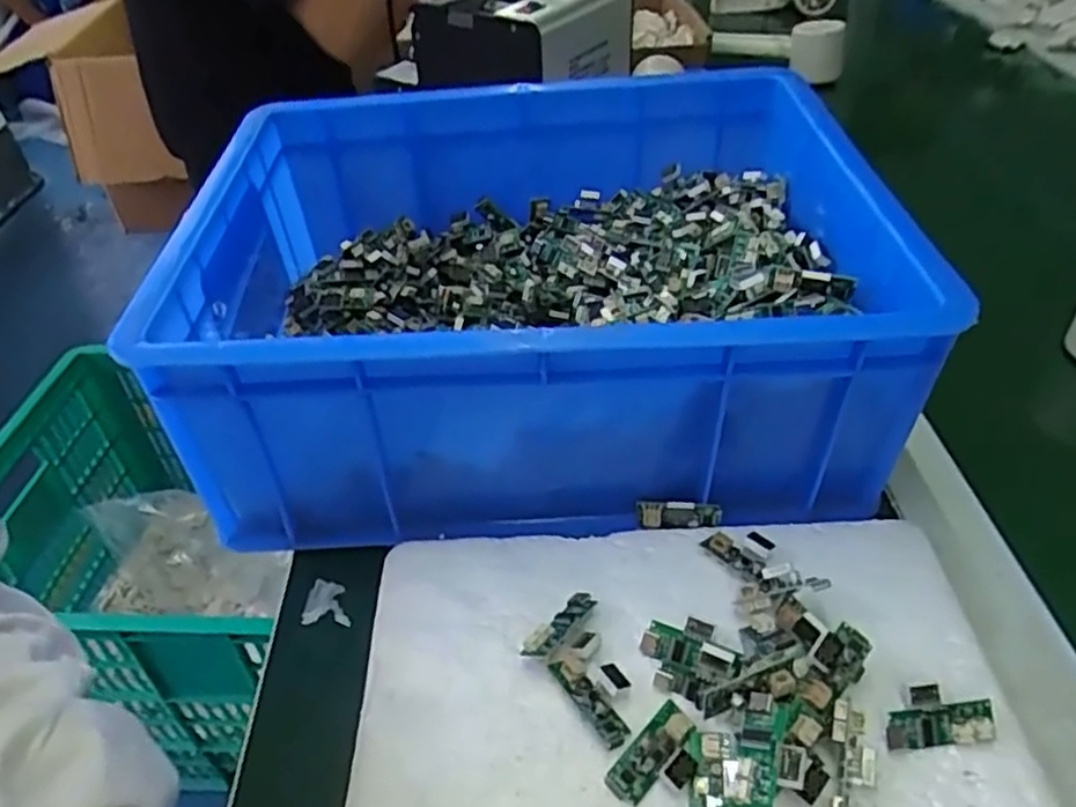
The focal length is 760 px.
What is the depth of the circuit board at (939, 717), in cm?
27.9
